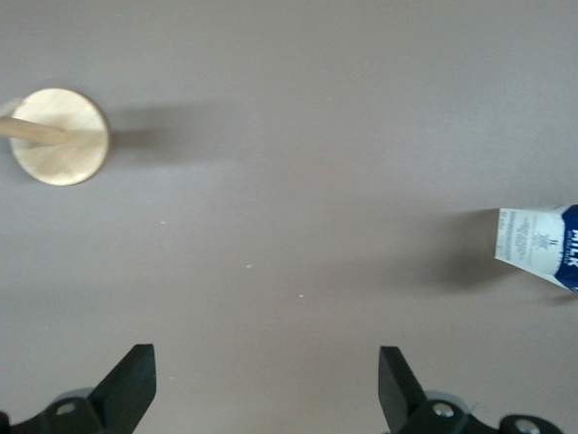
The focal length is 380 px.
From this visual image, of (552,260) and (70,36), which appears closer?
(552,260)

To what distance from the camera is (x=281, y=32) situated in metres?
0.493

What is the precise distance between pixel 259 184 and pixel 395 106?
0.678 feet

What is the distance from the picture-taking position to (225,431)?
0.546m

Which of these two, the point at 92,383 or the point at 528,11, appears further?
the point at 92,383

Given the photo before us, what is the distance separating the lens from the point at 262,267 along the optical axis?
20.57 inches

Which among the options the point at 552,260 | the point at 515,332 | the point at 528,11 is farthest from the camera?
the point at 515,332

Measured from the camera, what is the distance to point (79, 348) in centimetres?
53.5

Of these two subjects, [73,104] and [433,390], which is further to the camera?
[433,390]

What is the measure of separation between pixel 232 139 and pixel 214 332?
26.7 cm

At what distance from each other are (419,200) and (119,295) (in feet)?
1.423

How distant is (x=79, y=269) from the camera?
0.524 metres

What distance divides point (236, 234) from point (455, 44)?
0.380 metres

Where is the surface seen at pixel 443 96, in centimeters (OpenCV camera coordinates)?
(20.2, -15.8, 50.0)

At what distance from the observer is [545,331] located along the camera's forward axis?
1.737ft

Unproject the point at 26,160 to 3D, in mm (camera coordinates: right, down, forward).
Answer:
(-345, -74, 499)

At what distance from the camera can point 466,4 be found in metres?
0.489

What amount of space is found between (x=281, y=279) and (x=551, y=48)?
0.466 meters

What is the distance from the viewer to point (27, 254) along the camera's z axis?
0.523 metres

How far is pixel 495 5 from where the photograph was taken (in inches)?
19.24

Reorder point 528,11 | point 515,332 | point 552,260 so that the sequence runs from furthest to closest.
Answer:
point 515,332, point 528,11, point 552,260

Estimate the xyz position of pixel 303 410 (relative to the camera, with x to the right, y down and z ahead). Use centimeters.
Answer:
(2.1, 28.1, 54.2)

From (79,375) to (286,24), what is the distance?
1.847 feet
